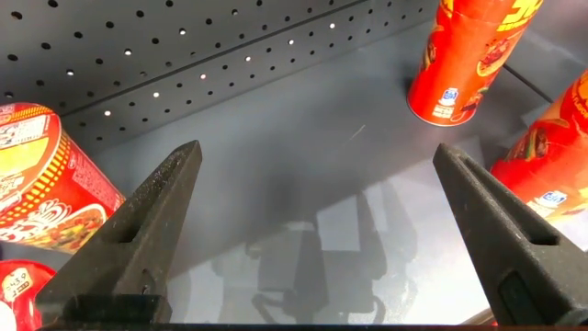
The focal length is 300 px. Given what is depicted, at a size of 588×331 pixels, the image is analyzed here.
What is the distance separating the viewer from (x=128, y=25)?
240mm

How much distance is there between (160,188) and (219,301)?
163mm

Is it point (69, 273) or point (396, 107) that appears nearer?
point (69, 273)

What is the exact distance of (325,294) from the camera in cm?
22.4

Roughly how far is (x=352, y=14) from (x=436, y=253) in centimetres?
25.4

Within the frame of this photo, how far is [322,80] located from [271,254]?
201 mm

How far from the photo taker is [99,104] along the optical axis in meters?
0.28

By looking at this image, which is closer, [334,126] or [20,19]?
[20,19]

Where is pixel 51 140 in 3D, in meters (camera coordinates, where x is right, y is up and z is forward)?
(-0.151, 0.018, 0.187)

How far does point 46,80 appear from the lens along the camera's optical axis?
0.794 ft

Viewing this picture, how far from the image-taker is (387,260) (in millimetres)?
235

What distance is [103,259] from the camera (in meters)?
0.07

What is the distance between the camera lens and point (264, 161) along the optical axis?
0.29 meters

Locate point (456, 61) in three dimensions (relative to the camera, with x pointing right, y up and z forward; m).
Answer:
(0.124, 0.084, 0.235)

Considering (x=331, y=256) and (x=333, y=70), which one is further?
(x=333, y=70)

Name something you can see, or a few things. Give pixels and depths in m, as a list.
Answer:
- back can (464, 60): 0.231 m

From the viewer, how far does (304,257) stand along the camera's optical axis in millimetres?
240

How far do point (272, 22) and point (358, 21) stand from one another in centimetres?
10.6
